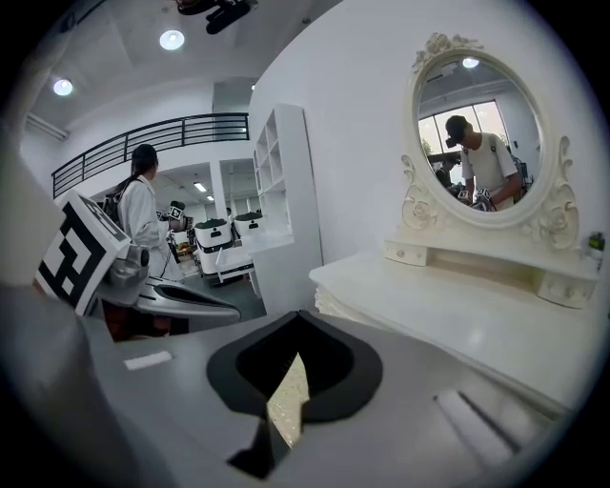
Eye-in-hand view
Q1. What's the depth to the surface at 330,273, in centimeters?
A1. 51.4 centimeters

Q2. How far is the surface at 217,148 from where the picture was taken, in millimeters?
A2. 2462 millimeters

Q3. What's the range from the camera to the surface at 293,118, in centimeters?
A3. 92.4 centimeters

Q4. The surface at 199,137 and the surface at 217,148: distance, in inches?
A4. 21.6 inches

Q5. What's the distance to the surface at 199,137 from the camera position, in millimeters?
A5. 2306 millimeters

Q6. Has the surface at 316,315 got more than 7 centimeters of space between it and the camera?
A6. Yes

